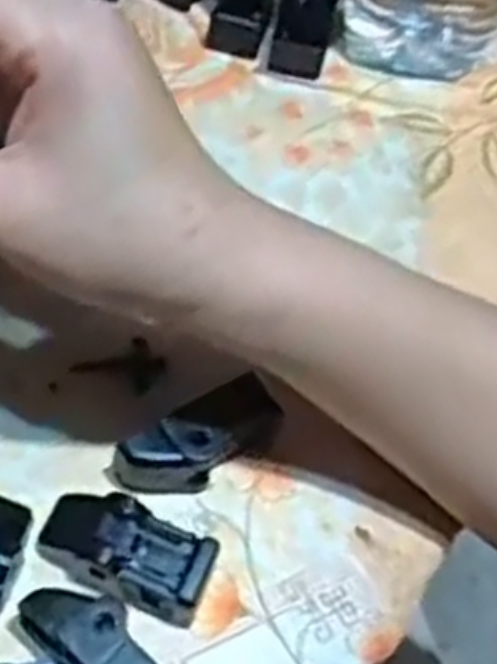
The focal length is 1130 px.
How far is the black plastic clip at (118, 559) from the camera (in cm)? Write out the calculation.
Edge pixels: (52, 510), (205, 589)
Real span ~ 4.9 cm
Span in the image = sqrt((205 - 52)**2 + (589 - 510)**2) = 172 px
Depth = focal length * real span / span in the image = 1130 * 4.9 / 172 = 32.2 cm
